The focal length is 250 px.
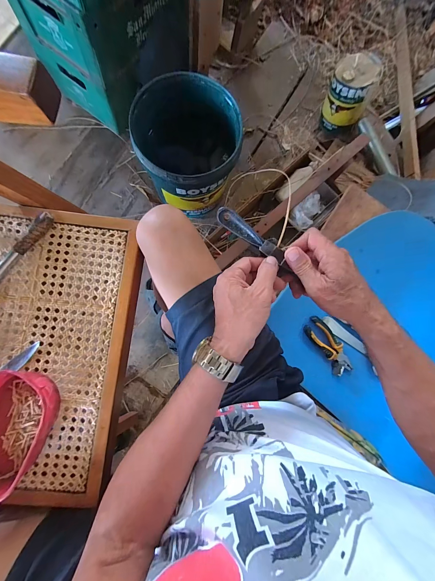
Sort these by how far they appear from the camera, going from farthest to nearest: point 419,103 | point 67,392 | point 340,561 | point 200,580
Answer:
point 419,103 → point 67,392 → point 200,580 → point 340,561

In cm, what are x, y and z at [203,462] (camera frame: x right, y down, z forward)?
(-1.6, 20.1, 28.9)

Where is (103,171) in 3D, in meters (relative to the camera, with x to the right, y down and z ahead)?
(-0.438, -0.457, 0.949)

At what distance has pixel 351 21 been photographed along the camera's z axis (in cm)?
129.1

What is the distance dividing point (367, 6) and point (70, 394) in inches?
86.69

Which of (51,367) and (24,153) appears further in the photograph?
(24,153)

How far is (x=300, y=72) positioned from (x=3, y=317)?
4.664ft

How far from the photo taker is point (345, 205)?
2.013 ft

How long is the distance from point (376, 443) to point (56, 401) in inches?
26.07

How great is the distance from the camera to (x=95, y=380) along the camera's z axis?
438mm

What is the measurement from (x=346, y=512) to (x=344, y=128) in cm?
129.5

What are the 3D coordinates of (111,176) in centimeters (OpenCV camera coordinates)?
(-40.7, -43.7, 94.7)

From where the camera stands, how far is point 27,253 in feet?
1.45

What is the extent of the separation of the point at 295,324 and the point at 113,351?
0.41m

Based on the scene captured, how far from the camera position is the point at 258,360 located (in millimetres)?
432

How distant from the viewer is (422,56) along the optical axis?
126.0cm

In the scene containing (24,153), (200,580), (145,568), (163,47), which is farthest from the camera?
(24,153)

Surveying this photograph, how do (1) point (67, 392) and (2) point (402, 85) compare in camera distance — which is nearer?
(1) point (67, 392)

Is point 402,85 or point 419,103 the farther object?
point 419,103

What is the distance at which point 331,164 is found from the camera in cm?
69.9

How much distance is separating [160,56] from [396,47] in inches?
46.78

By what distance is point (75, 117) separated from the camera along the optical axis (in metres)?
0.95

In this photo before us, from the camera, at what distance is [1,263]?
17.44 inches
